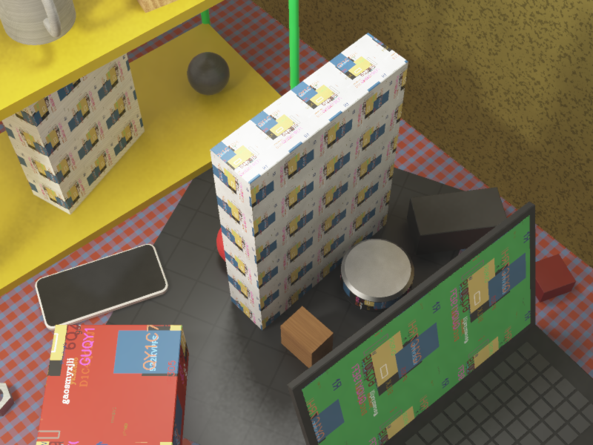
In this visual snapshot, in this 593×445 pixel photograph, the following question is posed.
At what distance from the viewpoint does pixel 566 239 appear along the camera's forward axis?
148.8 centimetres

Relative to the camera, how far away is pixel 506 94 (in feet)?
4.544

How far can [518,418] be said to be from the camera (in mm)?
1000

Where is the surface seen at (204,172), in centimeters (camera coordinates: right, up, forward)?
(-11.8, 6.4, 119.5)

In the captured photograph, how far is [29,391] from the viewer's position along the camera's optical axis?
3.395 feet

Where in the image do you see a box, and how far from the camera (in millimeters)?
(309, 178), 906 millimeters

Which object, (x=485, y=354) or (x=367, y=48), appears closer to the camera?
(x=367, y=48)

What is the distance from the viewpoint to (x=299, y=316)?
40.62 inches

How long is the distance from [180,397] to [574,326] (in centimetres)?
45.7

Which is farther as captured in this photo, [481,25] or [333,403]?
[481,25]

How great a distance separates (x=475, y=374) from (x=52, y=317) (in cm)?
48.6

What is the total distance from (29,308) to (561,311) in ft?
2.045

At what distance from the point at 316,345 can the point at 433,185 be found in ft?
0.956

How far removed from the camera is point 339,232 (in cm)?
105.3

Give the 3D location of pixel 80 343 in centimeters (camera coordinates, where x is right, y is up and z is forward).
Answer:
(-22.9, -12.8, 98.4)

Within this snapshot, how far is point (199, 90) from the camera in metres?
1.220

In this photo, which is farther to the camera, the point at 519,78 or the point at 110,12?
the point at 519,78

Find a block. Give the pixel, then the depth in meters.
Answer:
(552, 278), 1.079 meters

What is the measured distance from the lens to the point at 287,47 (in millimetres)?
1312
